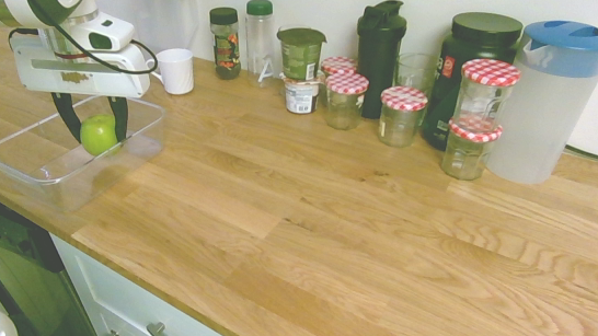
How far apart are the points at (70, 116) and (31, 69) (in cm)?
9.0
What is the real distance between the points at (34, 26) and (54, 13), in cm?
3.6
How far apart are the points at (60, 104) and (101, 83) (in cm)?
9.5
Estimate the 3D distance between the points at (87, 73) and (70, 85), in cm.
3.9
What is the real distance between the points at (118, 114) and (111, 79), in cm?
6.4
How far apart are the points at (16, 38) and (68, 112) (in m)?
0.126
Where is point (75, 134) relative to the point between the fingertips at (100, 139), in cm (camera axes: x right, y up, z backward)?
-3.7, 0.8, 1.4
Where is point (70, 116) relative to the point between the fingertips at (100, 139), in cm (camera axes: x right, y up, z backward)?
-3.5, 3.4, 3.5
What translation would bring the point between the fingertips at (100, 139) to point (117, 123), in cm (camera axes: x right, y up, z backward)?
4.5, 2.2, 3.8
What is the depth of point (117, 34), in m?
0.612
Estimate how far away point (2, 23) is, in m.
0.511
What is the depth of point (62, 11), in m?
0.512
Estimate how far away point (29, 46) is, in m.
0.638
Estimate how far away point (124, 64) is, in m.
0.630
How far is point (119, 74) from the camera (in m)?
0.649
